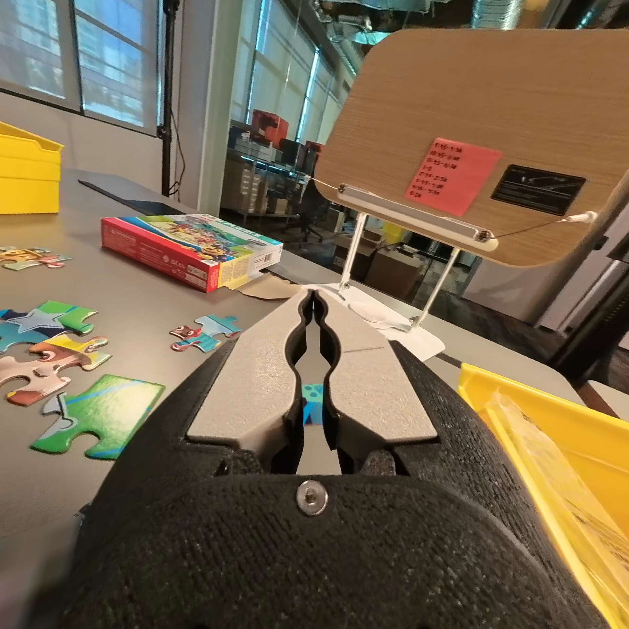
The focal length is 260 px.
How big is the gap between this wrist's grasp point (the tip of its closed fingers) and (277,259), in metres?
0.38

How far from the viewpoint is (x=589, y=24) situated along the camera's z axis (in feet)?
6.70

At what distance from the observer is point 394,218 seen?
0.34 metres

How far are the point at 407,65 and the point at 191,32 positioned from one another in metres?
3.68

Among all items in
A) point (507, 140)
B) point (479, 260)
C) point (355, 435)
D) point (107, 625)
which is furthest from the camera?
point (479, 260)

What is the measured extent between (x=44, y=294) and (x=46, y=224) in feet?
0.71

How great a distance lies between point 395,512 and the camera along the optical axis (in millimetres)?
48

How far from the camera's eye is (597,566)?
0.222 feet

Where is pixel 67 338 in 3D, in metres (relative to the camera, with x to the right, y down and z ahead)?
(-0.201, 0.020, 0.214)

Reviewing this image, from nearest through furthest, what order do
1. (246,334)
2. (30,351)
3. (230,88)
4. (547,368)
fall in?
(246,334), (30,351), (547,368), (230,88)

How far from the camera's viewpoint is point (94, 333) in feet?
0.75

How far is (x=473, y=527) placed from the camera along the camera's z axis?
0.05 meters

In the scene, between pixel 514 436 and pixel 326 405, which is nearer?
pixel 326 405

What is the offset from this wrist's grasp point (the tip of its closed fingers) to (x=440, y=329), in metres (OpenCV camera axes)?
(0.227, 0.040, 0.321)

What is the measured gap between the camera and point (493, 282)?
3.46 m

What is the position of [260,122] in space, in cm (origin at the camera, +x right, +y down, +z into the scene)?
(-76.0, -269.8, 369.9)

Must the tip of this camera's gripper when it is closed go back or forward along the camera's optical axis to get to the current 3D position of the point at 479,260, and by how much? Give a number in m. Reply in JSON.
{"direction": "forward", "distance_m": 3.304}

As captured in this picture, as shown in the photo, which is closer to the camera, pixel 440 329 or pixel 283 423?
pixel 283 423

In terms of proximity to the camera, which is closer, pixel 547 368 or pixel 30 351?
pixel 30 351

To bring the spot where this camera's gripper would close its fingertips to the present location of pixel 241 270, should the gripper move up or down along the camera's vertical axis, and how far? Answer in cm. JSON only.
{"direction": "up", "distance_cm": 5.3}

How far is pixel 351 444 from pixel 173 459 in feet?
0.14

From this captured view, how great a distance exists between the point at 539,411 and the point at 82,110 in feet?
11.93

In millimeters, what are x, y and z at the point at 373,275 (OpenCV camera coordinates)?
(650, -424, 2884)

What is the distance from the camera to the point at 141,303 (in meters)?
0.28

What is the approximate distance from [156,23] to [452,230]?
3936 mm

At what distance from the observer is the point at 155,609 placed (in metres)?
0.04
